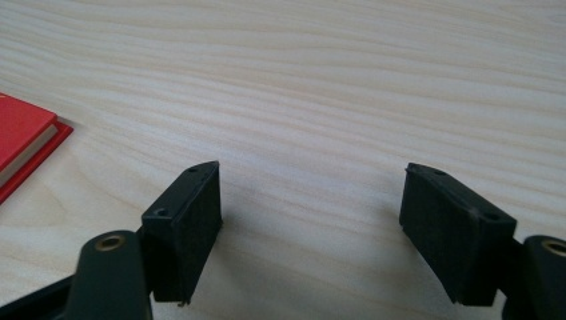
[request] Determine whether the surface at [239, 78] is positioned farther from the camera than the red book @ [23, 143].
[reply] Yes.
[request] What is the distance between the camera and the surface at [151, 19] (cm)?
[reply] About 16.7 centimetres.
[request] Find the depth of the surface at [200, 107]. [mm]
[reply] About 133 millimetres.
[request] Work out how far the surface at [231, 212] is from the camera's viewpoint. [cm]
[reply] About 10.7 centimetres.
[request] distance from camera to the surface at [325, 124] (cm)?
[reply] About 12.7 centimetres.
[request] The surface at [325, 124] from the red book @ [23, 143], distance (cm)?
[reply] About 11.9 centimetres.
